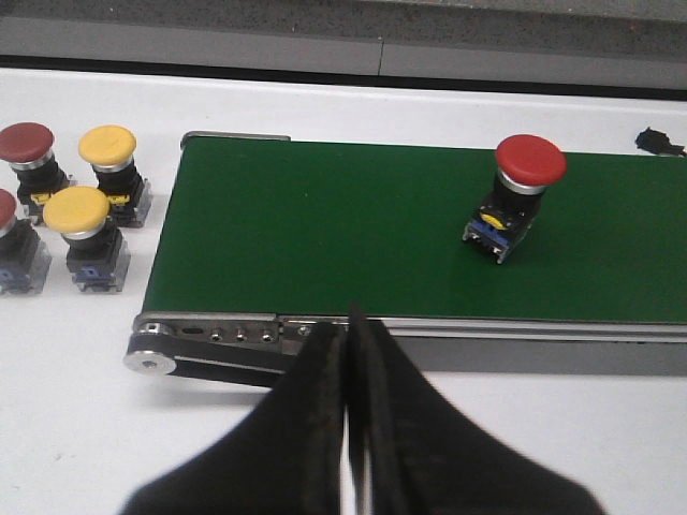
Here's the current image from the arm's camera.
Input: If this photo were rotated 90 degrees clockwise, would the red cap at (530, 160) be above or below the red button at (8, 204)?
Output: Below.
Input: If the arm adds an item to the right end of the row formed by the red cap at (530, 160) and the red button at (8, 204), which one does it go next to, the red cap at (530, 160) or the red button at (8, 204)?
Output: The red cap.
Input: After flipping this image so top swaps with bottom, is the yellow button at (105, 145) on the right or left?
Output: Left.
